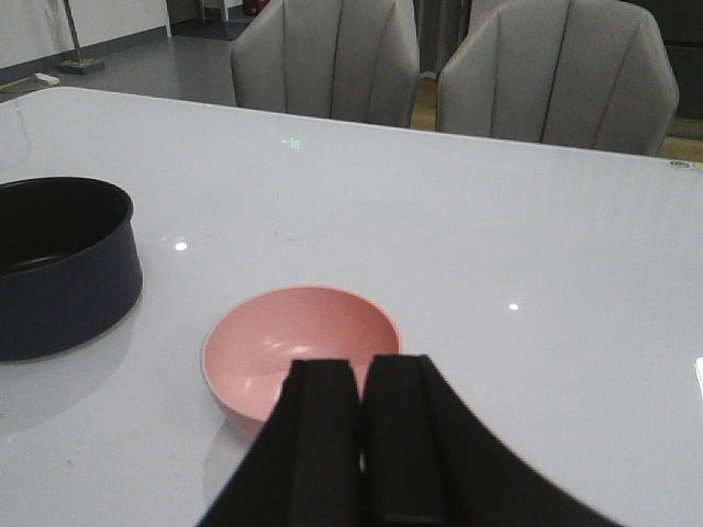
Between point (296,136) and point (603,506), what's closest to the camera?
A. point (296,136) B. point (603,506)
B
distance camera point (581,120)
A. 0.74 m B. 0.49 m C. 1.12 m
C
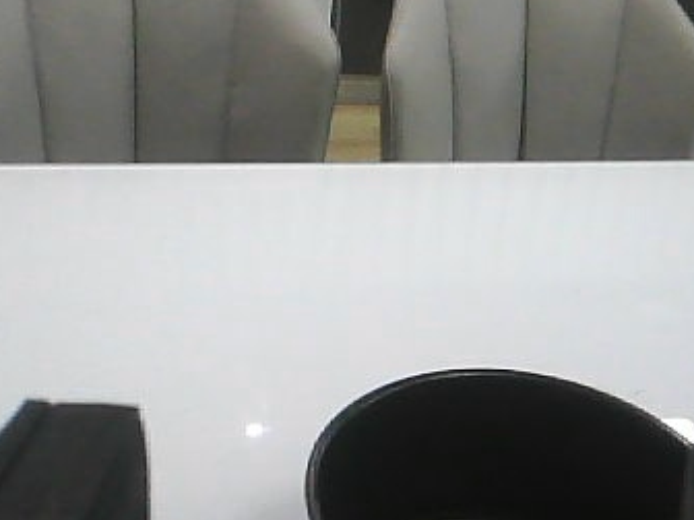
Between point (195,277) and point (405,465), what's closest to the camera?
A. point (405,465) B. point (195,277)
A
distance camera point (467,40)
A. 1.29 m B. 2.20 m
A
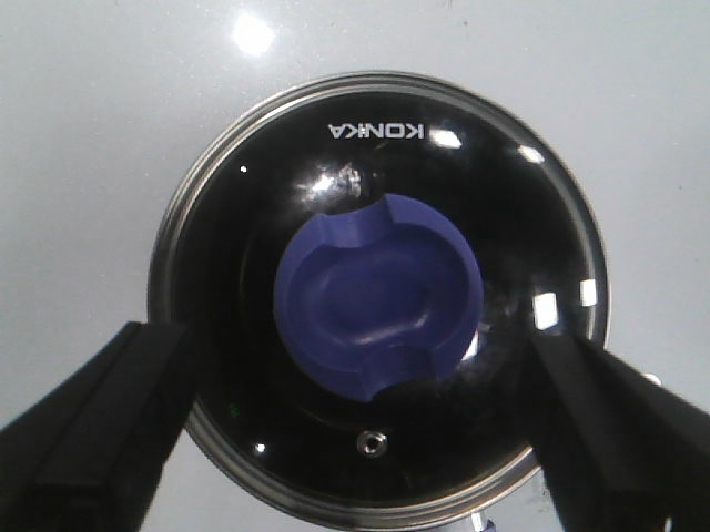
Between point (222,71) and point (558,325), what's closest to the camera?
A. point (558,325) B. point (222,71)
A
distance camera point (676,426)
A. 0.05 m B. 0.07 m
B
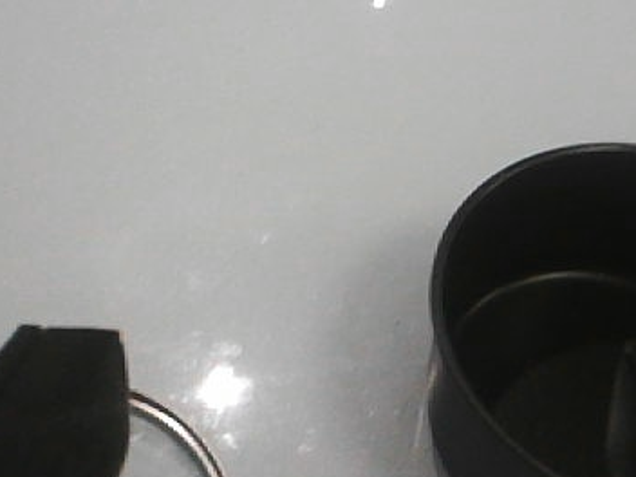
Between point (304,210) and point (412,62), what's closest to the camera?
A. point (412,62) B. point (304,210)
B
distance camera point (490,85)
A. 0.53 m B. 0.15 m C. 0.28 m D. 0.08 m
A
